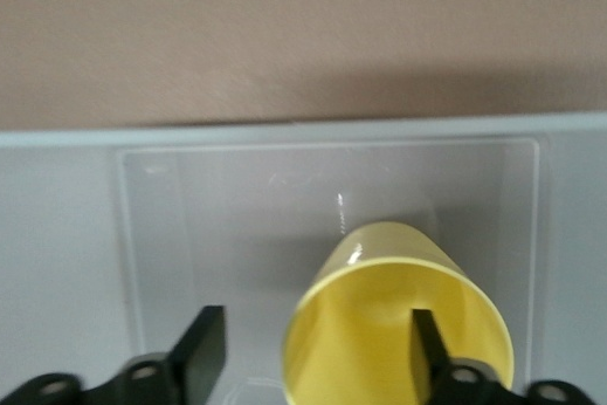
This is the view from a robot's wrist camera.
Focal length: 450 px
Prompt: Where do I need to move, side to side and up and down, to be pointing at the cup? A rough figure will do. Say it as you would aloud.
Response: One centimetre to the right, then three centimetres down.

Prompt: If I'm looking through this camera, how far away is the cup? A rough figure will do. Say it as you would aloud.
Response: Nineteen centimetres.

